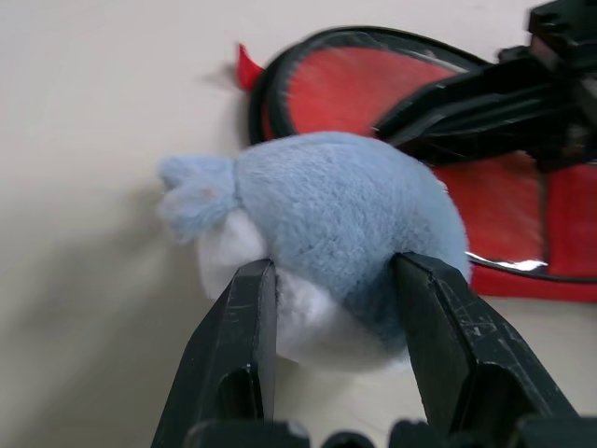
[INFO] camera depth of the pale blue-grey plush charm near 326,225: 94 millimeters
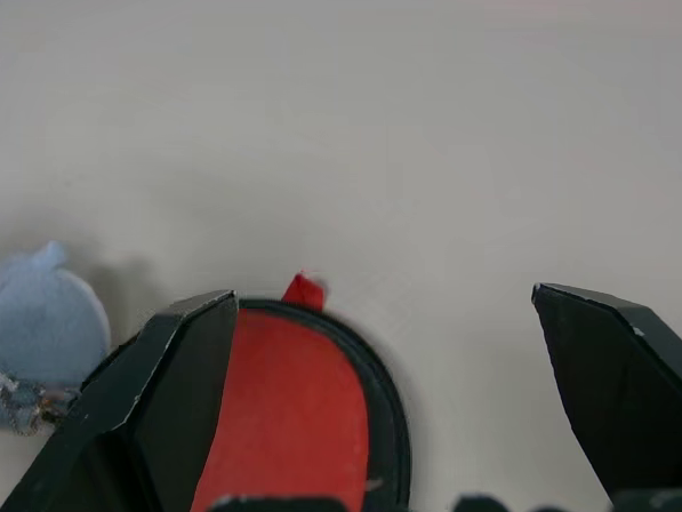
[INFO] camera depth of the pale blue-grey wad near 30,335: 245 millimeters
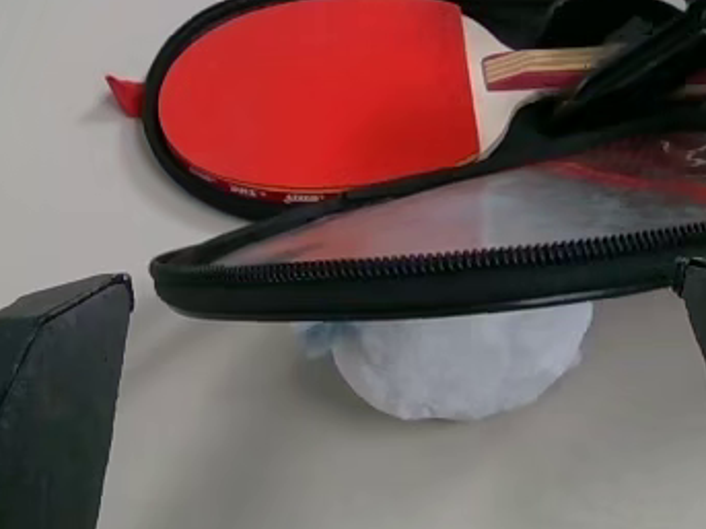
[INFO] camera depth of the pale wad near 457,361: 228 millimeters
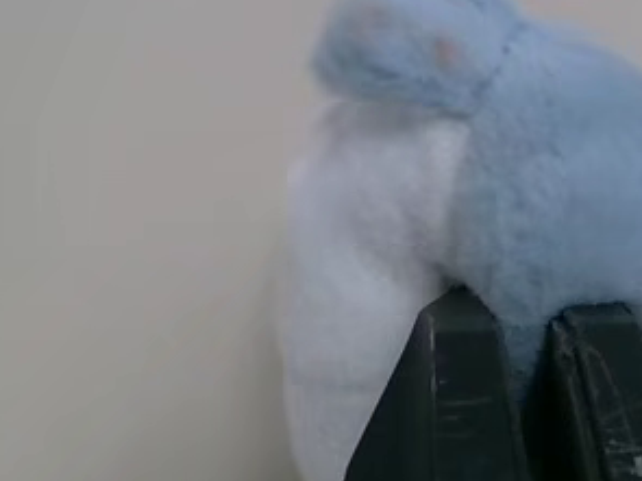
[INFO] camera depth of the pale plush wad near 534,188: 88 millimeters
